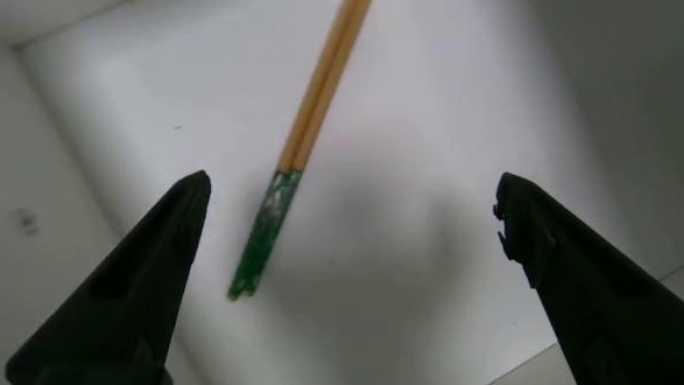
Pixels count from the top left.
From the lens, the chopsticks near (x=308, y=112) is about 21.7 centimeters away.
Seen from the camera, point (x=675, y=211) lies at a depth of 26.6 centimeters.
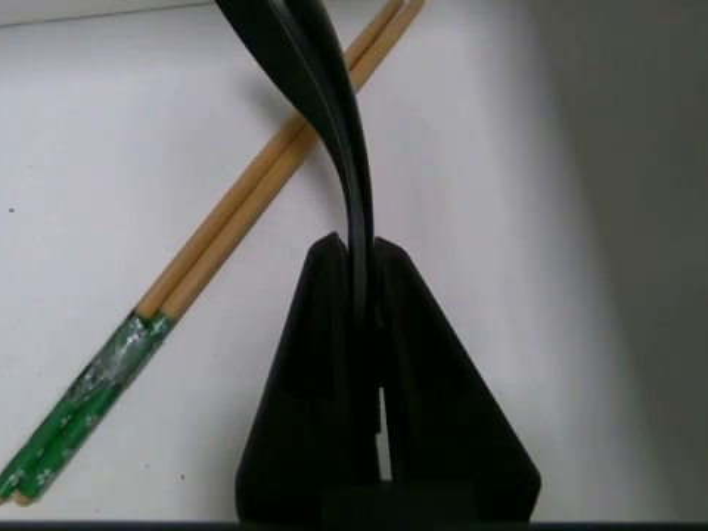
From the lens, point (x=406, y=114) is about 20.0 centimeters away.
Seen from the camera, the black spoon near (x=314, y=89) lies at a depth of 11.1 centimeters.
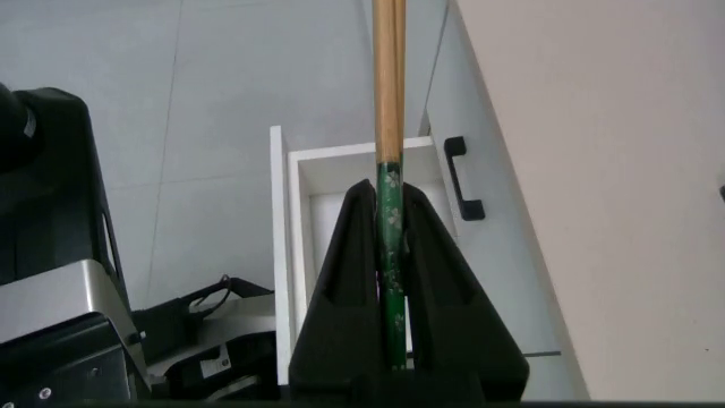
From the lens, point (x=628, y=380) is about 21.7 centimeters away.
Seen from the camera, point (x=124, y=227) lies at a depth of 120.3 centimeters.
